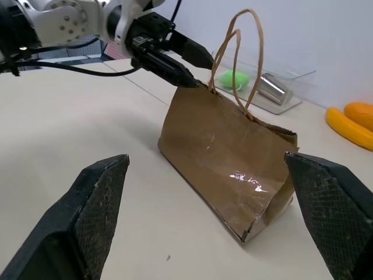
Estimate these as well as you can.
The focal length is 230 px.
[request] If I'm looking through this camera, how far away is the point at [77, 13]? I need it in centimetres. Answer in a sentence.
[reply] The point at [77, 13] sits 26.1 centimetres from the camera.
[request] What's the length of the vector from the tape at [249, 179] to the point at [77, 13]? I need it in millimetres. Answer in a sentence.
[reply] The 3D distance between the tape at [249, 179] and the point at [77, 13] comes to 273 millimetres.
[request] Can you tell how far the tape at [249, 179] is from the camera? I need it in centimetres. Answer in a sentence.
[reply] The tape at [249, 179] has a depth from the camera of 26.0 centimetres.
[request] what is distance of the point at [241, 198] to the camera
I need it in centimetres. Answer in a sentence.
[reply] The range from the camera to the point at [241, 198] is 25.7 centimetres.
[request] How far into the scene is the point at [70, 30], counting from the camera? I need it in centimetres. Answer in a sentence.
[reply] Seen from the camera, the point at [70, 30] lies at a depth of 26.6 centimetres.
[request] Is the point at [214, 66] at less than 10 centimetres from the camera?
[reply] nope
